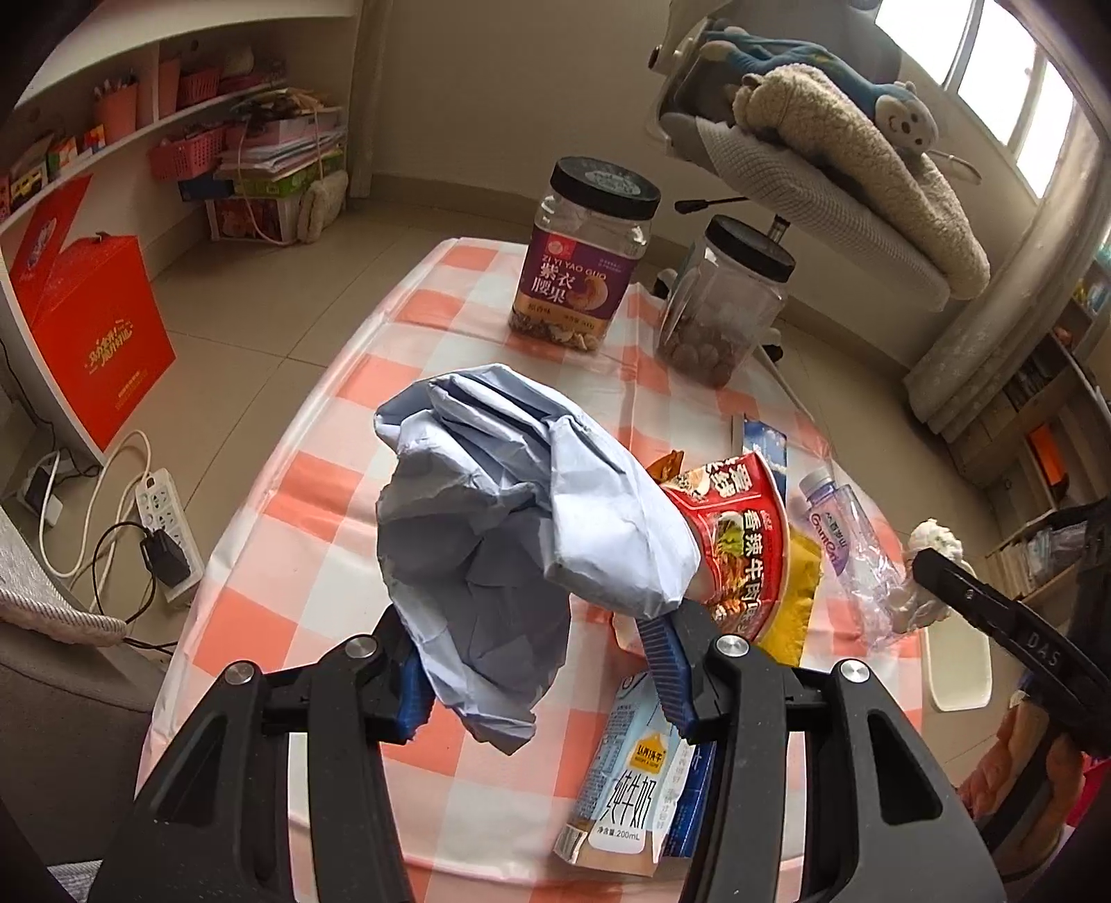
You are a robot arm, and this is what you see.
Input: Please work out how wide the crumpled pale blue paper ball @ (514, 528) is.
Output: 6.1 centimetres.
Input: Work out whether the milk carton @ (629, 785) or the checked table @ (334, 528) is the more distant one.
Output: The checked table.
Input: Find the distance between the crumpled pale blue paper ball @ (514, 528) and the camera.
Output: 8.8 centimetres.
